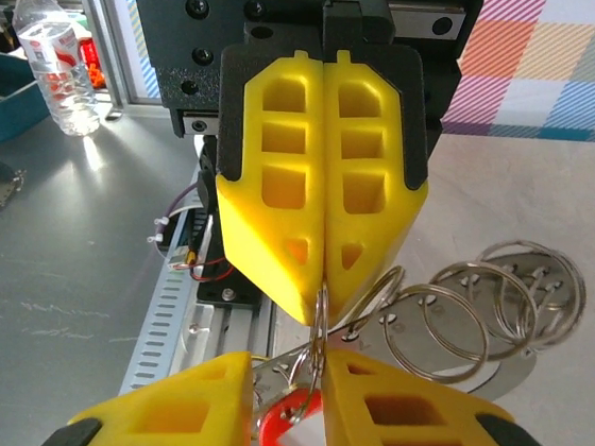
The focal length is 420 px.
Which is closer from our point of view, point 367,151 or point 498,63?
point 367,151

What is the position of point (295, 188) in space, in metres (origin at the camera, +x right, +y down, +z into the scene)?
(0.000, -0.008, 0.098)

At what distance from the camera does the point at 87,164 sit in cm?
59.4

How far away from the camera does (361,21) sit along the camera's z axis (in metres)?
0.11

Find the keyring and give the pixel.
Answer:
(476, 301)

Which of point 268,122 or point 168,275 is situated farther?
point 168,275

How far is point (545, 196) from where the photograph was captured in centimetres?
59.1

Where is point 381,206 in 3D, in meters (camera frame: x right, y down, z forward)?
(0.019, -0.004, 0.097)

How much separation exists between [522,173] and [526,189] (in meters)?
0.04

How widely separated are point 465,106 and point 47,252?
0.67m

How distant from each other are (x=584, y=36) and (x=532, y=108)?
0.408ft

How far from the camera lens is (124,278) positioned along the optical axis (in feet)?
1.51

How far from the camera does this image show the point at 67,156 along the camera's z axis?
60.4cm

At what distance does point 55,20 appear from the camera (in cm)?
54.1

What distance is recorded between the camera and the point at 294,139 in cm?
10.0

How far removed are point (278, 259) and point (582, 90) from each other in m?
0.79

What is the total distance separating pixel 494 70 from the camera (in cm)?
67.0

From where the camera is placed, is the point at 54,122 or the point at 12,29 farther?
the point at 12,29
